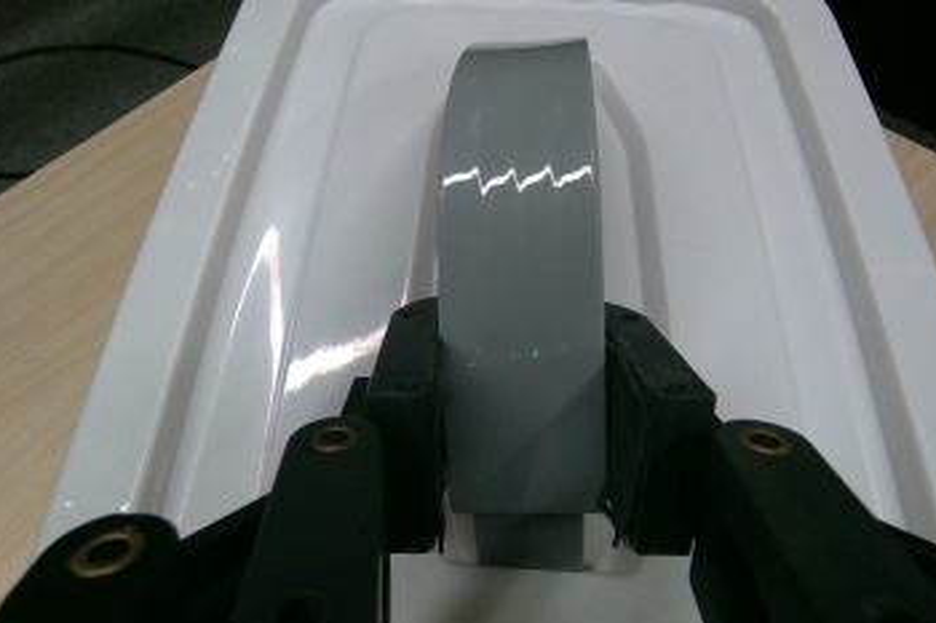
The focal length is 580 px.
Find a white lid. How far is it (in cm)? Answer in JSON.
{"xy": [303, 255], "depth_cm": 19.8}
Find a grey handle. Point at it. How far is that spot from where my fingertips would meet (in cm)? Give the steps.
Where the fingertips would meet: at (515, 359), depth ≈ 11.4 cm
Grey handle: at (520, 225), depth ≈ 9.7 cm
Forward = object depth - fingertip depth = 9.7 - 11.4 = -1.7 cm
Right of the fingertips ≈ 0.0 cm
Down from the fingertips ≈ -2.3 cm
Distance = sqrt(forward^2 + right^2 + down^2) = sqrt((-1.7)^2 + 0.0^2 + (-2.3)^2) = 2.9 cm
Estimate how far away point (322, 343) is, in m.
0.18
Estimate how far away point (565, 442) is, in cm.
9.6
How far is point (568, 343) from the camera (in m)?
0.10
